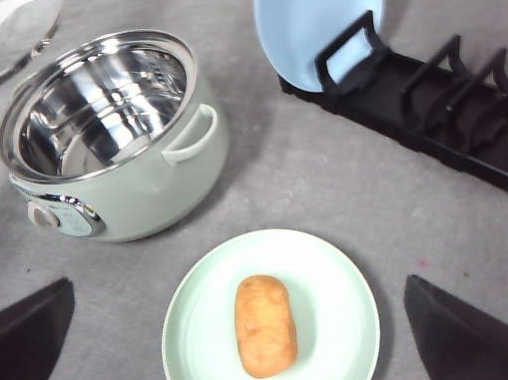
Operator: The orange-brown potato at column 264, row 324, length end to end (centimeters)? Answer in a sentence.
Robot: Along its longest axis, the orange-brown potato at column 264, row 324 measures 8.7 centimeters.
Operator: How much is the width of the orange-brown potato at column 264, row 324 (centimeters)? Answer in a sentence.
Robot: The real width of the orange-brown potato at column 264, row 324 is roughly 5.1 centimeters.
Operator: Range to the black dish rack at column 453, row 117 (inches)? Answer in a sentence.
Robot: The range from the camera to the black dish rack at column 453, row 117 is 17.9 inches.
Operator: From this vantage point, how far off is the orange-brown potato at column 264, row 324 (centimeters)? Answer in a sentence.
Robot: The orange-brown potato at column 264, row 324 is at a depth of 38.3 centimeters.
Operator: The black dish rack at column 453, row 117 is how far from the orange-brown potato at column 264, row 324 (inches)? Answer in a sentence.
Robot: The estimated distance from the black dish rack at column 453, row 117 to the orange-brown potato at column 264, row 324 is 10.9 inches.
